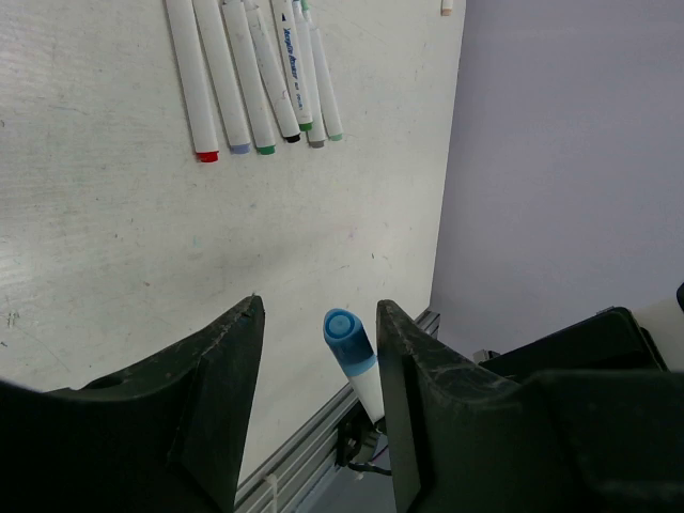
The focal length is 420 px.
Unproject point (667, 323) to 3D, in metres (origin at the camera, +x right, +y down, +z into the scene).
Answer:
(0.159, 0.030, 0.197)

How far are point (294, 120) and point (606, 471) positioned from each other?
30.1cm

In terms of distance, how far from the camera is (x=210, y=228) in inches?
10.56

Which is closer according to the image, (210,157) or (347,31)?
(210,157)

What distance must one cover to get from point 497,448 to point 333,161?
35.7 cm

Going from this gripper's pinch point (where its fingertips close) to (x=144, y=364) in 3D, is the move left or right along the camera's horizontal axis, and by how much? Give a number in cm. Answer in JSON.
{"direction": "left", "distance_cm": 3.4}

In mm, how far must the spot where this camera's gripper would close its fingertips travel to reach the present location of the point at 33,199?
133

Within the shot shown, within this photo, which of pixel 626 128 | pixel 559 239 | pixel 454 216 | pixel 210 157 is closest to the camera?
pixel 210 157

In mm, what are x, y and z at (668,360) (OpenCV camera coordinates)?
(155, 47, 193)

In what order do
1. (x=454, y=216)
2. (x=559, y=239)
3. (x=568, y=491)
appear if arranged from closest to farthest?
(x=568, y=491)
(x=559, y=239)
(x=454, y=216)

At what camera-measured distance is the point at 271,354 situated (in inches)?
14.11

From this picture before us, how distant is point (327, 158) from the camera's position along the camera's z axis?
374 millimetres

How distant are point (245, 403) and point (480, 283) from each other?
0.72 m

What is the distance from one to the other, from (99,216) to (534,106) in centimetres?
67.4

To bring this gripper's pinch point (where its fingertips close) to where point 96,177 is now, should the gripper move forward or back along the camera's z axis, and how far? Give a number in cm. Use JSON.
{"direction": "forward", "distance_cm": 4.9}

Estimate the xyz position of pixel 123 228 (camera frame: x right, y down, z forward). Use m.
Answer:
(-0.109, -0.017, 0.216)

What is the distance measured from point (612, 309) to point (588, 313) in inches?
23.07

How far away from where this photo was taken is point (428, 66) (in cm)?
54.3

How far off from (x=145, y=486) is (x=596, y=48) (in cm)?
76.9

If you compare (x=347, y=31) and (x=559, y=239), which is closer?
(x=347, y=31)

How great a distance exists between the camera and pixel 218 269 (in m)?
0.28

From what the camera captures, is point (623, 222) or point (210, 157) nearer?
point (210, 157)

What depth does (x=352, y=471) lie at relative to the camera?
59.3 centimetres

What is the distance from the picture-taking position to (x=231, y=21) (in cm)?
24.2

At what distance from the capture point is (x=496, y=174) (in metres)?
0.72

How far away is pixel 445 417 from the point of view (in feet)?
0.18

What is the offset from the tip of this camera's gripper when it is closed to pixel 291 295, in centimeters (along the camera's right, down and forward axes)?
(-3.2, 1.4, 21.8)
